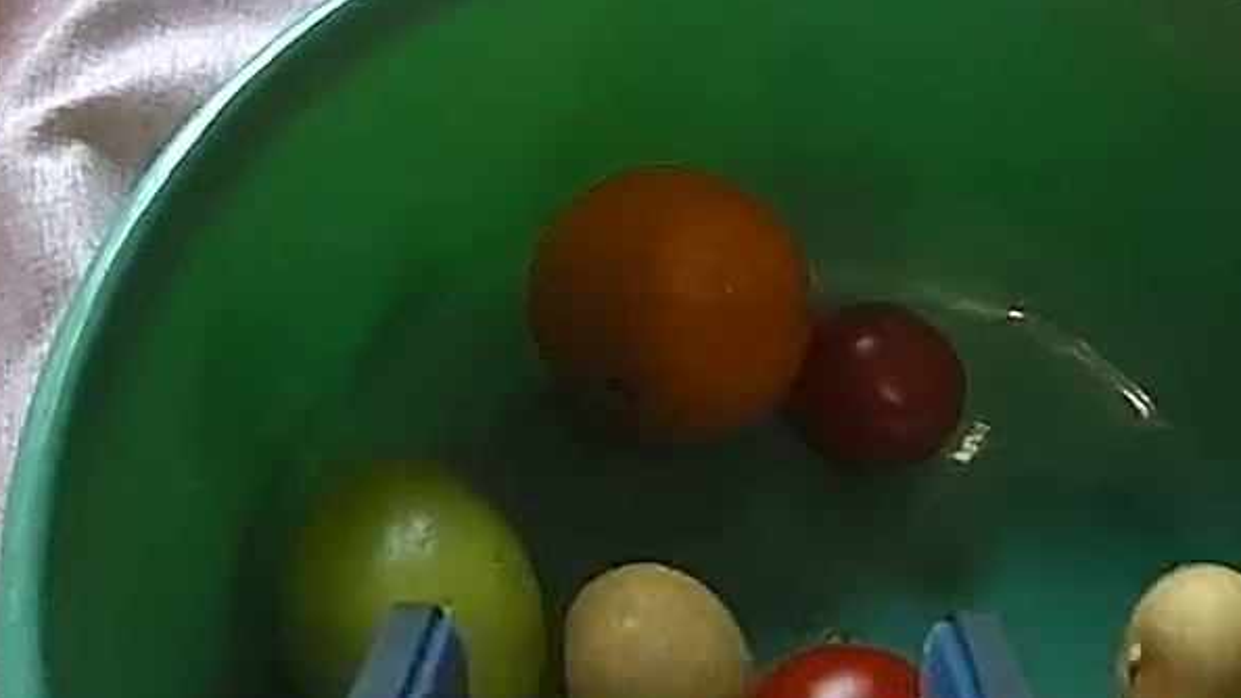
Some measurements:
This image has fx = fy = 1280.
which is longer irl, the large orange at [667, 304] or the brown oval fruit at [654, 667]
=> The large orange.
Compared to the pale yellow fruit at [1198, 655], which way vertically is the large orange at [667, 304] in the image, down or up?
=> Up.
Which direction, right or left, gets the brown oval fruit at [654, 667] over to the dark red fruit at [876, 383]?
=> Right.
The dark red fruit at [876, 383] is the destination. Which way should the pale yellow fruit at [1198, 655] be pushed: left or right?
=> Left.
